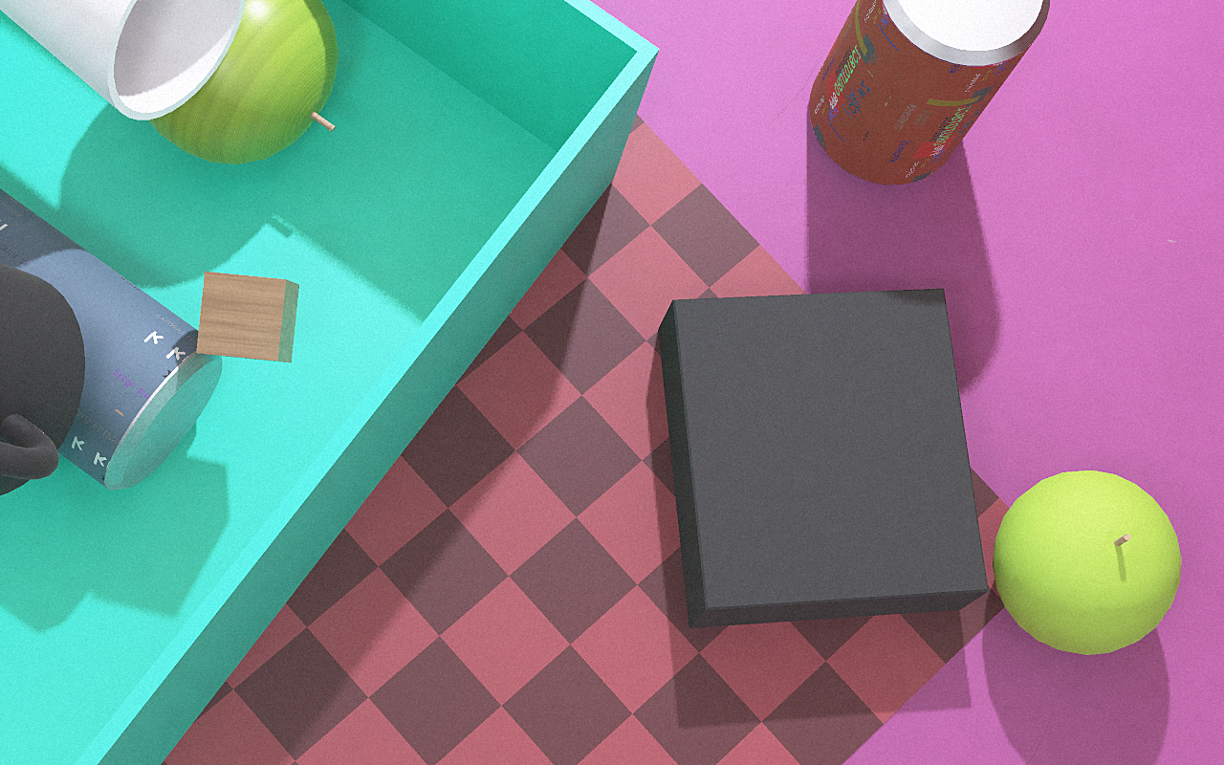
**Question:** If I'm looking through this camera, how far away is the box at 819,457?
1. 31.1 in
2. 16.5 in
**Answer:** 1

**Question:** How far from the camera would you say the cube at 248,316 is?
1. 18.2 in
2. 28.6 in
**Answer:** 2

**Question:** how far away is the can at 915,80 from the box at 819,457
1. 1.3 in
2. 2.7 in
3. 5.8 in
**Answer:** 3

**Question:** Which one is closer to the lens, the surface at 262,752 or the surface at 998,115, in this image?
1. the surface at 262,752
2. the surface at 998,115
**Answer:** 1

